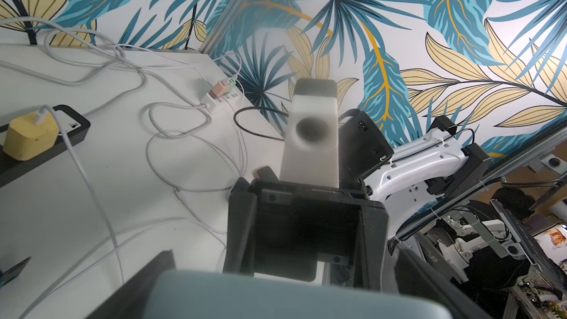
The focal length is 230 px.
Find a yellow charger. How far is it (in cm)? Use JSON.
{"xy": [31, 136], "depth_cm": 25.5}
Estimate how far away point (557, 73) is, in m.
0.669
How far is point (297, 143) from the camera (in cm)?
16.3
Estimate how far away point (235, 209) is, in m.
0.165
